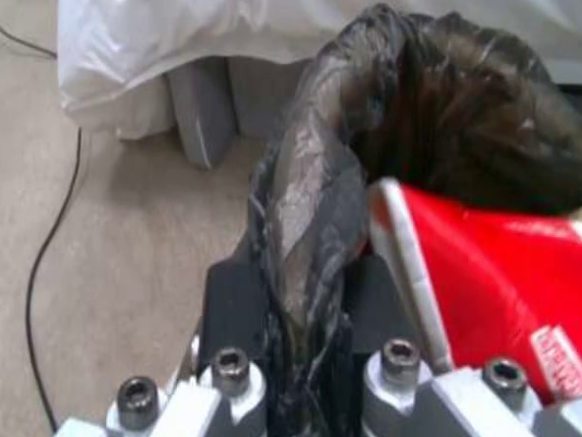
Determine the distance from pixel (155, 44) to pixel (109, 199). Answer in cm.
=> Just about 28.3 cm.
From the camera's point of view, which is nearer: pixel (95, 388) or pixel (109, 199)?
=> That's pixel (95, 388).
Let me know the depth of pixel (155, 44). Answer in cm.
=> Looks like 69.7 cm.
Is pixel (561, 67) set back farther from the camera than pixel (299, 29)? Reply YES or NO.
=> NO
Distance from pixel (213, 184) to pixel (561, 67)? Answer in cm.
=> It comes to 55.1 cm.
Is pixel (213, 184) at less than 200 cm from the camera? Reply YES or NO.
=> YES
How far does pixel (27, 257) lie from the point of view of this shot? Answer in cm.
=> 80.8 cm.
